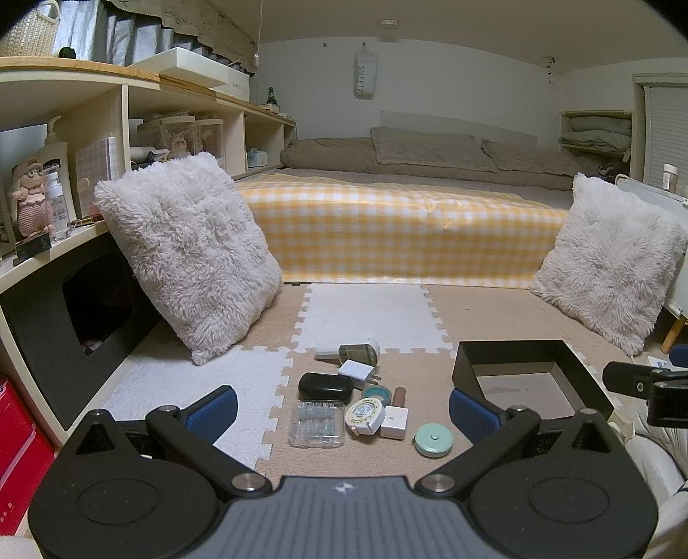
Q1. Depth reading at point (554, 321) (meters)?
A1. 0.648 metres.

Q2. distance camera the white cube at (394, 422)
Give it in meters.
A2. 0.392 metres.

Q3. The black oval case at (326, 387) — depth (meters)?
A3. 0.449 metres.

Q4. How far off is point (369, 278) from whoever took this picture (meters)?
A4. 0.833 metres.

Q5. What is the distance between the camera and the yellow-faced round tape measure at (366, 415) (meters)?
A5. 0.396 metres.

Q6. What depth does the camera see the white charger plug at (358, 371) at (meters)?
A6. 0.485 metres.

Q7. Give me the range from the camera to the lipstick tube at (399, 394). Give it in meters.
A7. 0.446 metres.

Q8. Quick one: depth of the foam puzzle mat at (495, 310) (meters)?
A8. 0.697 metres.

